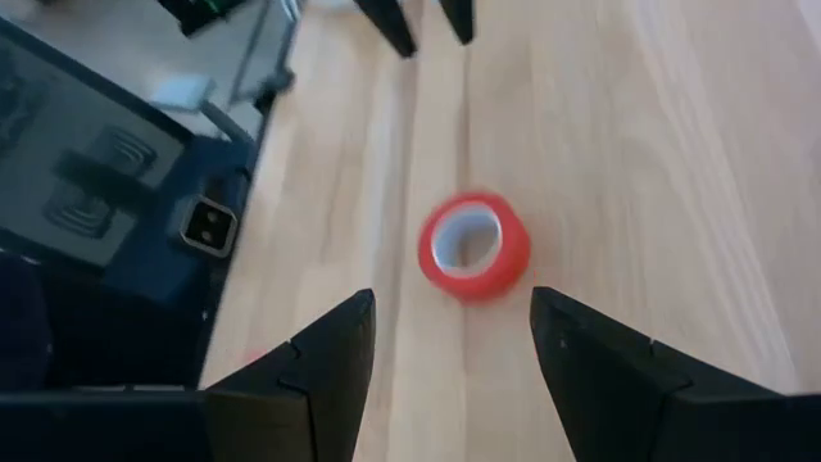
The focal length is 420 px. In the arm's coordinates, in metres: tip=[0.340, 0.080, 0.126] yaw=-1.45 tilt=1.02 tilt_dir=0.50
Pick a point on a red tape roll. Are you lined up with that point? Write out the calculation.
Red tape roll: pixel (477, 211)
Where the gripper would land if lowered straight down: (565, 390)
Offset right in the image ~ -0.025 m
Offset up in the image ~ 0.098 m
Image right, in the arm's axes = (cos(yaw), sin(yaw)) = (cos(-1.45), sin(-1.45)) = (0.121, -0.993)
Image up, in the arm's axes = (-sin(yaw), cos(yaw)) = (0.993, 0.121)
Move = offset right * image right + offset up * image up = -0.025 * (0.121, -0.993) + 0.098 * (0.993, 0.121) = (0.094, 0.037) m
Goal = tip + move = (0.340, 0.080) + (0.094, 0.037) = (0.434, 0.117) m
Distance to move = sqrt(0.094**2 + 0.037**2) = 0.101 m
Lined up (within 0.02 m)? 0.101 >= 0.02, so no
